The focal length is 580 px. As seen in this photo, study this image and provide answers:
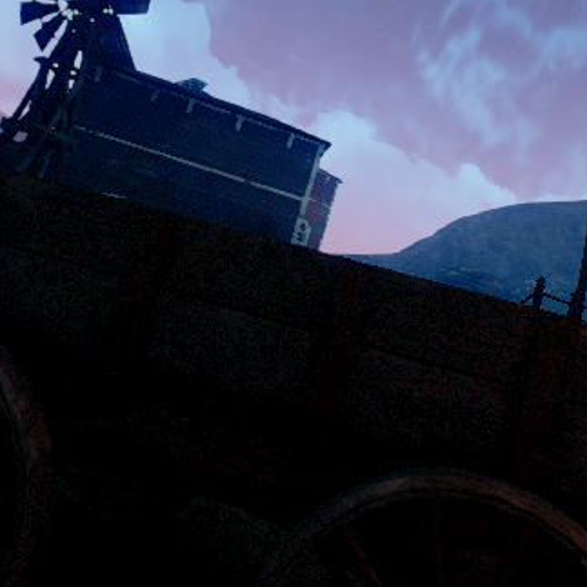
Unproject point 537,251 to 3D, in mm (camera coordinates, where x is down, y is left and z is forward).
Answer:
(-5404, -30396, 68944)

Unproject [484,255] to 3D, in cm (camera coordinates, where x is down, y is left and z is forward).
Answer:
(-504, -2403, 7018)

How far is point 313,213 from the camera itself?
40.3 m

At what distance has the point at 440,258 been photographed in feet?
234

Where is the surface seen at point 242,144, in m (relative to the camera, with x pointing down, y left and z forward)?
(-5.07, 1.61, 19.20)

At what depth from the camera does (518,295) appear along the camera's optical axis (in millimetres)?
58272

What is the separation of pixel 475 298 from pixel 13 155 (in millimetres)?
20384

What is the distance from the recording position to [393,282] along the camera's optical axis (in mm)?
1802

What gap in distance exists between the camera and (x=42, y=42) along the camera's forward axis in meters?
13.6

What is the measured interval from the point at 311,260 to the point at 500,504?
2.87 feet

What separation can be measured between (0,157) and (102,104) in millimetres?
4109

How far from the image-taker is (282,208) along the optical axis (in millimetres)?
19444

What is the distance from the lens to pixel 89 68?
60.5 feet

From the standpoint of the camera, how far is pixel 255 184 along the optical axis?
63.2ft

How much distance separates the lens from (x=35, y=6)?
1319 cm
